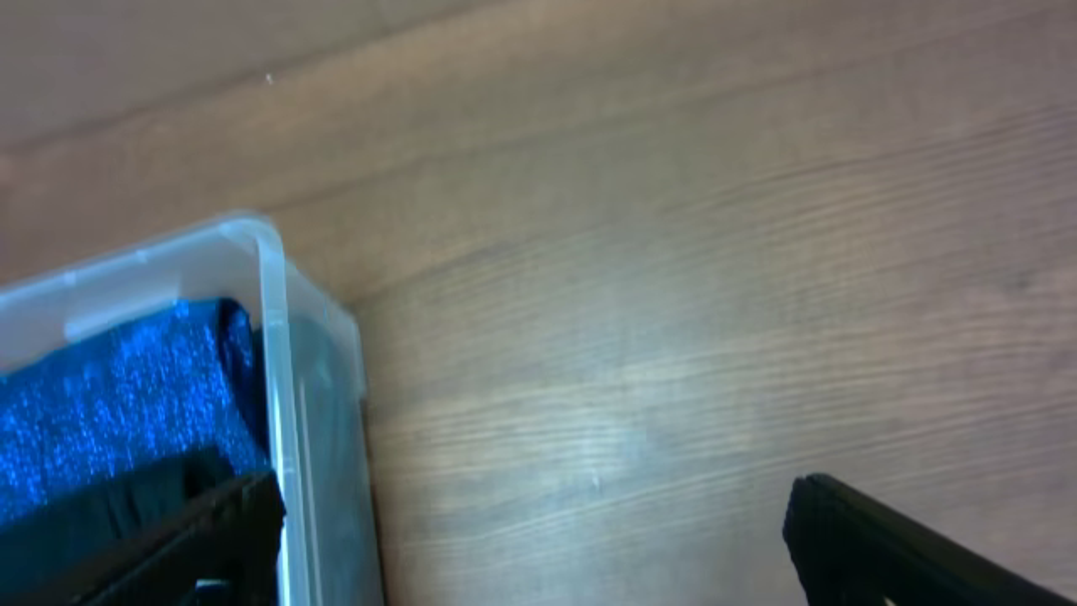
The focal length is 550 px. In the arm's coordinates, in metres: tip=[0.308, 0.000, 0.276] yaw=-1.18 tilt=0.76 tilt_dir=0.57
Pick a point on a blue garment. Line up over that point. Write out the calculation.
Blue garment: pixel (140, 396)
Spot straight below the gripper: (609, 486)
Offset right in the picture: about -0.259 m
Offset up in the picture: about 0.048 m
Picture right, in the arm's axes = (cos(yaw), sin(yaw)) = (cos(-1.18), sin(-1.18)) = (0.381, -0.925)
Picture up, in the arm's axes = (-sin(yaw), cos(yaw)) = (0.925, 0.381)
Move = offset right * picture right + offset up * picture up = -0.259 * (0.381, -0.925) + 0.048 * (0.925, 0.381) = (-0.054, 0.258) m
New position = tip + move = (0.308, 0.000) + (-0.054, 0.258) = (0.254, 0.258) m
Distance to move = sqrt((-0.054)^2 + 0.258^2) = 0.264 m
Lined up to begin with (within 0.02 m)? 0.264 >= 0.02, so no
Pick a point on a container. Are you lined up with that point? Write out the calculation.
Container: pixel (222, 260)
Spot straight below the gripper: (609, 486)
Offset right in the picture: about -0.231 m
Offset up in the picture: about 0.135 m
Picture right, in the arm's axes = (cos(yaw), sin(yaw)) = (cos(-1.18), sin(-1.18)) = (0.381, -0.925)
Picture up, in the arm's axes = (-sin(yaw), cos(yaw)) = (0.925, 0.381)
Move = offset right * picture right + offset up * picture up = -0.231 * (0.381, -0.925) + 0.135 * (0.925, 0.381) = (0.037, 0.265) m
New position = tip + move = (0.308, 0.000) + (0.037, 0.265) = (0.345, 0.265) m
Distance to move = sqrt(0.037^2 + 0.265^2) = 0.268 m
Lined up (within 0.02 m)? 0.268 >= 0.02, so no
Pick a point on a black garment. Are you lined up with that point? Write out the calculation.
Black garment: pixel (79, 524)
Spot straight below the gripper: (609, 486)
Offset right in the picture: about -0.269 m
Offset up in the picture: about -0.019 m
Picture right, in the arm's axes = (cos(yaw), sin(yaw)) = (cos(-1.18), sin(-1.18)) = (0.381, -0.925)
Picture up, in the arm's axes = (-sin(yaw), cos(yaw)) = (0.925, 0.381)
Move = offset right * picture right + offset up * picture up = -0.269 * (0.381, -0.925) + (-0.019) * (0.925, 0.381) = (-0.120, 0.242) m
New position = tip + move = (0.308, 0.000) + (-0.120, 0.242) = (0.188, 0.242) m
Distance to move = sqrt((-0.120)^2 + 0.242^2) = 0.270 m
Lined up (within 0.02 m)? 0.270 >= 0.02, so no
